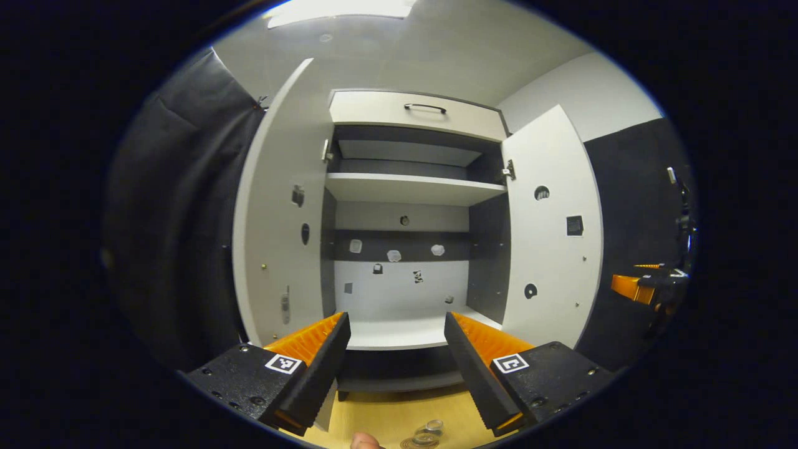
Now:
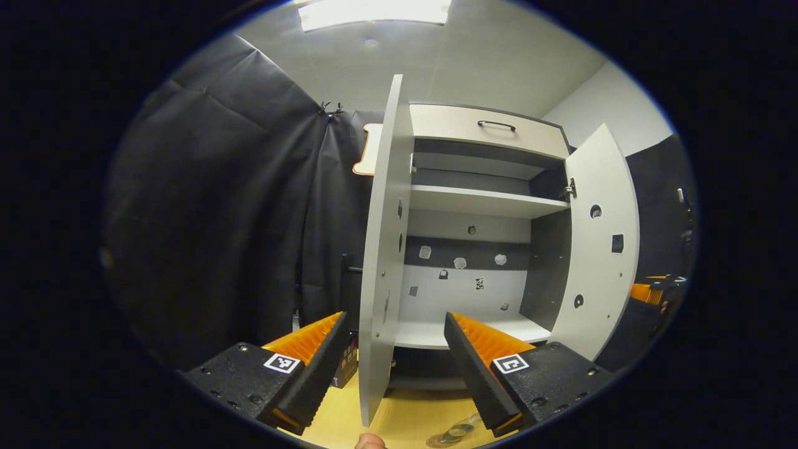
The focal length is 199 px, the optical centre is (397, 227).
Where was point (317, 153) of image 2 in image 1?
[248, 149]
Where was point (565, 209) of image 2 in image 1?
[503, 192]
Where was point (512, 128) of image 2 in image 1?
[443, 111]
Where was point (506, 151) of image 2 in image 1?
[435, 134]
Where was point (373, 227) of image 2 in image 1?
[243, 214]
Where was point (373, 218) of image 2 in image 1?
[243, 204]
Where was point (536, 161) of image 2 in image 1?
[470, 145]
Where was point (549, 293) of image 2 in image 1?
[493, 283]
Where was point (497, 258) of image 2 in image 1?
[434, 249]
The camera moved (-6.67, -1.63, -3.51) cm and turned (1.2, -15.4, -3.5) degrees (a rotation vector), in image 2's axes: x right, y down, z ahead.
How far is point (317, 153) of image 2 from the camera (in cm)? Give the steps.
In image 1: (248, 149)
Lens distortion: too large to triangulate
Estimated depth: about 81.4 cm
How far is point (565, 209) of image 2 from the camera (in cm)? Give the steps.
In image 1: (503, 192)
Lens distortion: too large to triangulate
Estimated depth: about 42.4 cm
